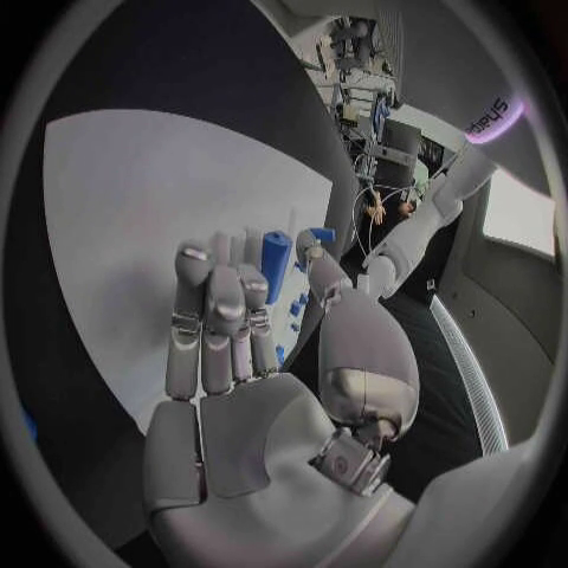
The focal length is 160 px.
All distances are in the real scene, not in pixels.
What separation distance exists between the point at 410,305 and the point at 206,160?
9.452 ft

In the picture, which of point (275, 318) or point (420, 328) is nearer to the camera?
point (275, 318)

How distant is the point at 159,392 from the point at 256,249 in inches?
6.27

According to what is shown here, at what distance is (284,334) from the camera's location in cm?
35.0

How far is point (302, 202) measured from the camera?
225 mm

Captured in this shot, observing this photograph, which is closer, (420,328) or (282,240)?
(282,240)

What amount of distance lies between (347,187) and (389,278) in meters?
0.254

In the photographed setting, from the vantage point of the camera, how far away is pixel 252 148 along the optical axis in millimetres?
123

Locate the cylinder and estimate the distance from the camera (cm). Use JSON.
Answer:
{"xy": [275, 264], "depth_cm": 16.2}

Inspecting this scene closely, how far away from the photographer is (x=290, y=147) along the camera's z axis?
165 mm

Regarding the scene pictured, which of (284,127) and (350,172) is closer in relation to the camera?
(284,127)

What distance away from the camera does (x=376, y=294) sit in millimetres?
360

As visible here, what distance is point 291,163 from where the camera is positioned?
0.579ft

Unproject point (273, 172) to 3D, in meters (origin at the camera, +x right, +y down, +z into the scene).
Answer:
(-0.007, -0.096, 0.156)

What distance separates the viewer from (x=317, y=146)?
0.214m

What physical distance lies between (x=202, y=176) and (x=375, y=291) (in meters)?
0.409

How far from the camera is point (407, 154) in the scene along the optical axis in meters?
0.791

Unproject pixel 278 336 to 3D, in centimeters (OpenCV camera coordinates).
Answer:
(-0.3, 8.9, 32.0)
